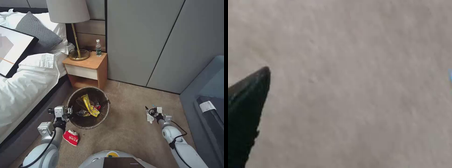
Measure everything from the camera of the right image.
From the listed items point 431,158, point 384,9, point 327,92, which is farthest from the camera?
point 384,9

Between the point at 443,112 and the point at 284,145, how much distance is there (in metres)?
0.201

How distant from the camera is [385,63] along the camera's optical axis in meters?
0.345

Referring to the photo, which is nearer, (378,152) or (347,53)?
(378,152)

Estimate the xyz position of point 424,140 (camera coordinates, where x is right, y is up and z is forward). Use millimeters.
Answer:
(101, -50, 289)

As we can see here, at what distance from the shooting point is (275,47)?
376 mm

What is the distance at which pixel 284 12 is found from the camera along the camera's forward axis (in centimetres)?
41.0

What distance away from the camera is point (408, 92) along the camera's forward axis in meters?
0.321

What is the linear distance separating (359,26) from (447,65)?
138mm

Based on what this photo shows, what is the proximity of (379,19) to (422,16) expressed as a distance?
0.233ft

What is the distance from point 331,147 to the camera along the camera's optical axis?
11.69 inches

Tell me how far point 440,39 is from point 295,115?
0.226 metres

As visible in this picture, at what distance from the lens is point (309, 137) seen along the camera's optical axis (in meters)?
0.306

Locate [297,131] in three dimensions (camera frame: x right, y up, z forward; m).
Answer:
(-0.053, -0.044, 0.311)

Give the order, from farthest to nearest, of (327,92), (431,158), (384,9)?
(384,9) → (327,92) → (431,158)

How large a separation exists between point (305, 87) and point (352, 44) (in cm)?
8.5

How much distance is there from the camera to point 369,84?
0.332 meters

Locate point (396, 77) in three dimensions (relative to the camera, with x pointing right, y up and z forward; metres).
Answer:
(0.078, 0.007, 0.333)

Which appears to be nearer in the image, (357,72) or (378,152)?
(378,152)

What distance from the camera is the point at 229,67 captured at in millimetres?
365

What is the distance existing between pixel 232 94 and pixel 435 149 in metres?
0.249

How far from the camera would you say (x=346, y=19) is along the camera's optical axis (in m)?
0.393

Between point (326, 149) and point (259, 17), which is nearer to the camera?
point (326, 149)
